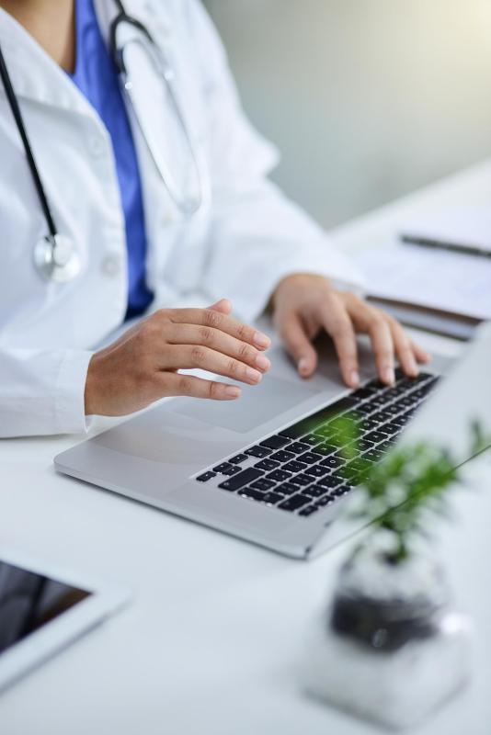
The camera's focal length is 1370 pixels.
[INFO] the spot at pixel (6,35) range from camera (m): 1.3
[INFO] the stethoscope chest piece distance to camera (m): 1.3
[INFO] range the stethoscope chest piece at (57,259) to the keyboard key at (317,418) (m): 0.3
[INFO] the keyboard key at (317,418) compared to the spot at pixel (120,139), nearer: keyboard key at (317,418)
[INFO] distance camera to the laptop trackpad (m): 1.2
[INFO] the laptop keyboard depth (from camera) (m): 1.1
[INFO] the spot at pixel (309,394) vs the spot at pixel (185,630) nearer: spot at pixel (185,630)
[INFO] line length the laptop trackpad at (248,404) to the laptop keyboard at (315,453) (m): 0.1
